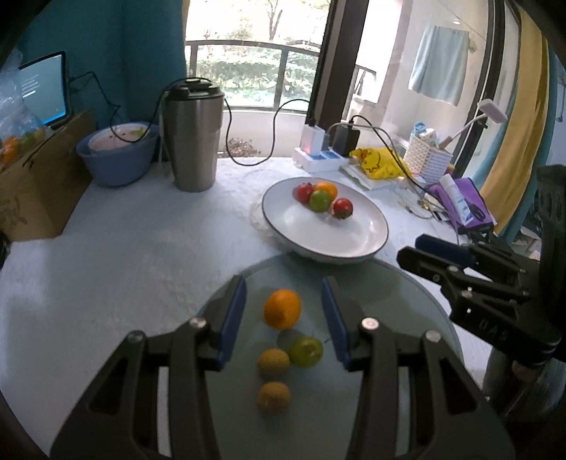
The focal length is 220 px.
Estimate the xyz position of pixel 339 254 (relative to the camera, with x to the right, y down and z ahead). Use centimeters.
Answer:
(7.3, 3.2, 25.9)

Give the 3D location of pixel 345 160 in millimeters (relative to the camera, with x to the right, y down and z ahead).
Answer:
(141, -149, 445)

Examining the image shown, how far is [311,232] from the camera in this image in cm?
28.5

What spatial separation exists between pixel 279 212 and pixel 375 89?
86.84 inches

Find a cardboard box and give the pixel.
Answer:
(39, 177)

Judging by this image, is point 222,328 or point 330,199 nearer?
point 222,328

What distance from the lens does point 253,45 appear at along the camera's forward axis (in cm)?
129.9

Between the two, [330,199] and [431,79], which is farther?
[431,79]

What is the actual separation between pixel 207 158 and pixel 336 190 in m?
0.203

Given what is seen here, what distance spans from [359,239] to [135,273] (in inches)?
11.20

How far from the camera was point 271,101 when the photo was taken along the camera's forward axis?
5.647ft

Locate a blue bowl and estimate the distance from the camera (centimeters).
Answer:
(116, 159), 24.0 centimeters

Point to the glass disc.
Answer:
[388,282]

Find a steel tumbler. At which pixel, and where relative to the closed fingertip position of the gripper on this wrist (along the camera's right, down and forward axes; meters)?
[194,138], offset (-0.118, -0.157, 0.131)

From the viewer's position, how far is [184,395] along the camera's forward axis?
4.3 cm

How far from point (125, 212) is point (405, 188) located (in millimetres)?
553

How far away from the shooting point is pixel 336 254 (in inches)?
10.22

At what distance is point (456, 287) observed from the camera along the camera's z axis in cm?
9.4

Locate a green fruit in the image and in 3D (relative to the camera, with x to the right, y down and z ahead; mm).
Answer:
(305, 352), at (19, 96, 148)

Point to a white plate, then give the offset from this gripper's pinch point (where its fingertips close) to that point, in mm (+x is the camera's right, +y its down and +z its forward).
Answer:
(368,236), offset (123, -23, 156)

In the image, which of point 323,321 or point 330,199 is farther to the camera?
point 330,199

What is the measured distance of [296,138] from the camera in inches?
74.59

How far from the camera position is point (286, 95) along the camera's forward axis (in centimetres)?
171.5
